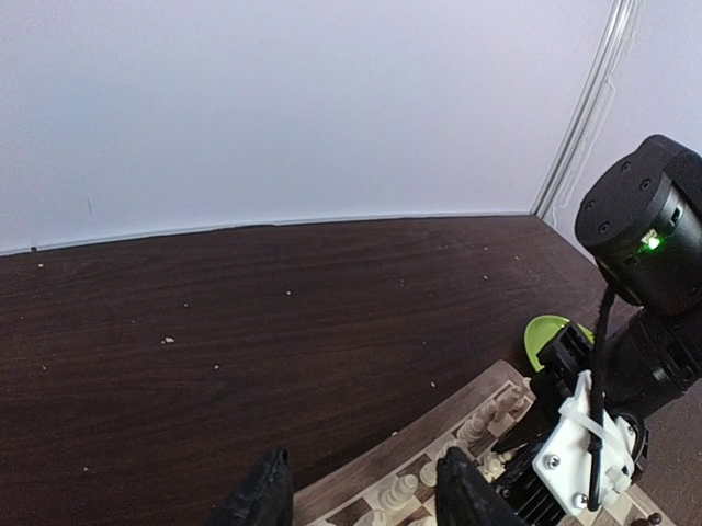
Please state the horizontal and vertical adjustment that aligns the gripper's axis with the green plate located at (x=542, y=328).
right by 0.224 m, then down by 0.150 m
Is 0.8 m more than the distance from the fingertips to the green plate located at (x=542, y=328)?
yes
